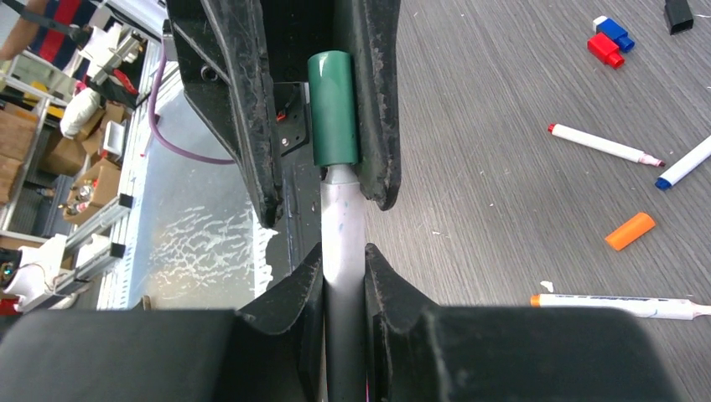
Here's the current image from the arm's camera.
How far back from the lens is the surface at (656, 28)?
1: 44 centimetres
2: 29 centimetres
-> 2
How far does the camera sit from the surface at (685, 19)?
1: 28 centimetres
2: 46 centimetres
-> 1
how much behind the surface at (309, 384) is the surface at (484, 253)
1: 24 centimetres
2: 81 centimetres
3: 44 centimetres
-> 1
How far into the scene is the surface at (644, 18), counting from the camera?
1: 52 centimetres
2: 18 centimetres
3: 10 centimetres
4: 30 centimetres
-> 4
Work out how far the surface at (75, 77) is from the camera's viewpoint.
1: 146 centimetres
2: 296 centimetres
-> 1
